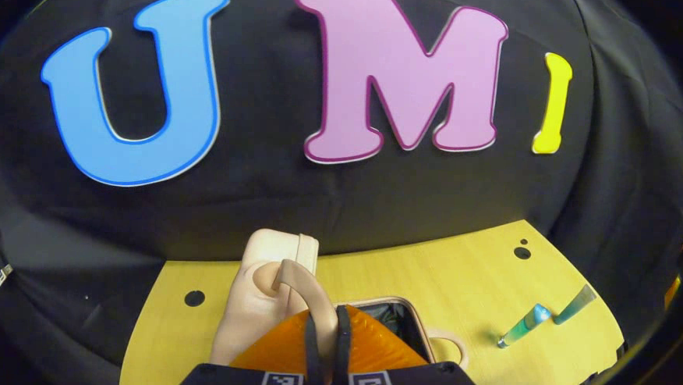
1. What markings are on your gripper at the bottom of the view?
There are black-and-white square patterned markers on it.
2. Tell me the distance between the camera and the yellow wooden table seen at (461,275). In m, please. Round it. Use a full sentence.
From the viewpoint of this photo, the yellow wooden table seen at (461,275) is 0.54 meters away.
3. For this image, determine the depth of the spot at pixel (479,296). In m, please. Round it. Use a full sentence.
The spot at pixel (479,296) has a depth from the camera of 0.47 meters.
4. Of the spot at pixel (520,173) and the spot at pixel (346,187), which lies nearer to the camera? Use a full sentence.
In the depth comparison of the spot at pixel (520,173) and the spot at pixel (346,187), the closer one is the spot at pixel (346,187).
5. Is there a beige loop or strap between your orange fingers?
Yes, there is.
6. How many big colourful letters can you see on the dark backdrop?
I can see three big letters.
